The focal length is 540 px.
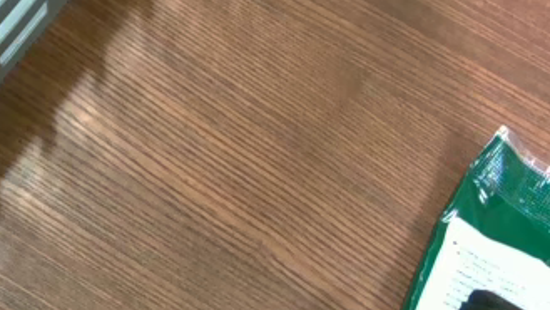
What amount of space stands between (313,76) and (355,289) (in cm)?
9.4

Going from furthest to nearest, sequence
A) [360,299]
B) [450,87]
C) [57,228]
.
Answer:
[450,87], [360,299], [57,228]

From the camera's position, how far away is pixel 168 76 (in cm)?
23.5

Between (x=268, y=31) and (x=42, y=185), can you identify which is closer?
(x=42, y=185)

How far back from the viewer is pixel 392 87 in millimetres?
262

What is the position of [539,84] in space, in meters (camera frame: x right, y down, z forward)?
(0.124, -0.034, 0.282)

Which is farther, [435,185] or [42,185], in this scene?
[435,185]

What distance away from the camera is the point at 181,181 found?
0.749ft

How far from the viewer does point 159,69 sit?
0.769 feet

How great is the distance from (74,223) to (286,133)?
0.099 metres

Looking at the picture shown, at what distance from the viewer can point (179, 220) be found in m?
0.225

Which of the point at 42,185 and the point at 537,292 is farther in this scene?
the point at 537,292

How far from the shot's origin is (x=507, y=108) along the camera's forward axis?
0.275m

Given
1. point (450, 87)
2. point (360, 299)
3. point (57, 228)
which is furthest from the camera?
point (450, 87)

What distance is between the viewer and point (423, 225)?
25.3 centimetres

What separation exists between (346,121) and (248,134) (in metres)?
0.046

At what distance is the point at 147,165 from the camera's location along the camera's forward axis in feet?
0.741

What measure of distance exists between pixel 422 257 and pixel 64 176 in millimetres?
157

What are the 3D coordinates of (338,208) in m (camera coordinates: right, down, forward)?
(0.026, 0.023, 0.244)

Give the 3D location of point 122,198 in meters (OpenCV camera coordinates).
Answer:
(-0.064, 0.018, 0.221)

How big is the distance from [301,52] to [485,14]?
0.317 feet

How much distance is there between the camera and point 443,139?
264 mm

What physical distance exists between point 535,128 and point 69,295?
0.735 ft
